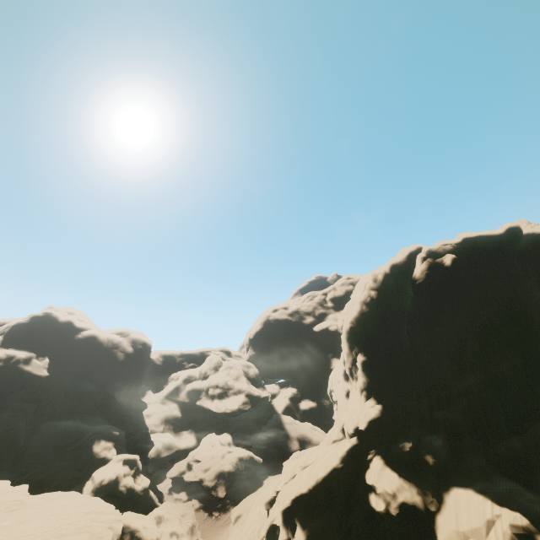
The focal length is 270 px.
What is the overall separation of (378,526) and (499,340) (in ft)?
72.2

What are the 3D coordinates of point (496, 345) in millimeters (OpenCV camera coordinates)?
(24228, 8076, 28875)

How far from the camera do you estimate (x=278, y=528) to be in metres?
31.6

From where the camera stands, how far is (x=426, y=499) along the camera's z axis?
23422mm

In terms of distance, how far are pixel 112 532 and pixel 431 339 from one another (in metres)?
44.3

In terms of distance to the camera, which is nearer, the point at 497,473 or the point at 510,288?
the point at 497,473

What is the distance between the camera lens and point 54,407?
54438mm

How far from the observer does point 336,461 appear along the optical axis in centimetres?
2827

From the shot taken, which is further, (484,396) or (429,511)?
(484,396)

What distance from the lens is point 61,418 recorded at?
53.8 meters

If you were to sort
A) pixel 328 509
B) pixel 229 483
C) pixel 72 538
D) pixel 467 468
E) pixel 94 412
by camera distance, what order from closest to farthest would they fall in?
pixel 467 468 < pixel 328 509 < pixel 72 538 < pixel 229 483 < pixel 94 412

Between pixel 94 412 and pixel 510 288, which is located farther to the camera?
pixel 94 412

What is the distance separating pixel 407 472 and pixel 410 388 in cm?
854

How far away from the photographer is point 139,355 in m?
74.5

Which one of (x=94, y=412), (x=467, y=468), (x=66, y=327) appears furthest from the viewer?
(x=66, y=327)

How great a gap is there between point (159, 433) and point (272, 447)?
31661mm

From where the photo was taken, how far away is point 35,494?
41656 millimetres

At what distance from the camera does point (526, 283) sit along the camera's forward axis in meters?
30.3

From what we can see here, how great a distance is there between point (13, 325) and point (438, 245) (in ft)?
271

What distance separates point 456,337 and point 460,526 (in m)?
16.6

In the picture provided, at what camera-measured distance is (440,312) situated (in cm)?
2919

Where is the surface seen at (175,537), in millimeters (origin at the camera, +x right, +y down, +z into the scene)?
(-13295, 37739, 38156)

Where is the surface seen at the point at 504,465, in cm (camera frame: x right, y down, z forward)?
(2105, 1750, 2419)
